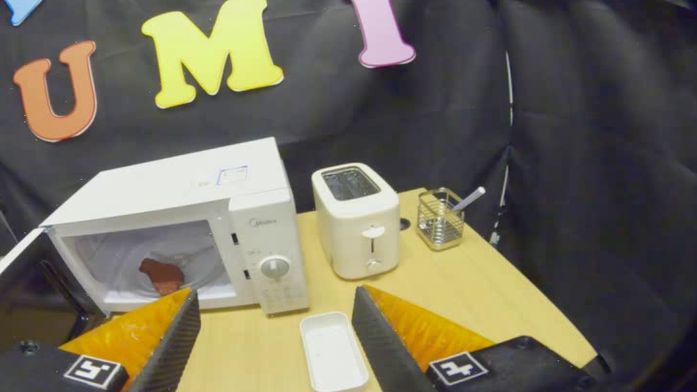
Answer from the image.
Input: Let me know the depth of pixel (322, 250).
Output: I'd say 65.6 cm.
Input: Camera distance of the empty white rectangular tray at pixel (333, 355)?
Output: 39.4 cm or so.
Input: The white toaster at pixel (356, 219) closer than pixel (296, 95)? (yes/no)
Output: yes
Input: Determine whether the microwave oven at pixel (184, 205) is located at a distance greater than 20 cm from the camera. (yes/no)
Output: yes
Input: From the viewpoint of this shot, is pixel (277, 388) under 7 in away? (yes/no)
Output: no
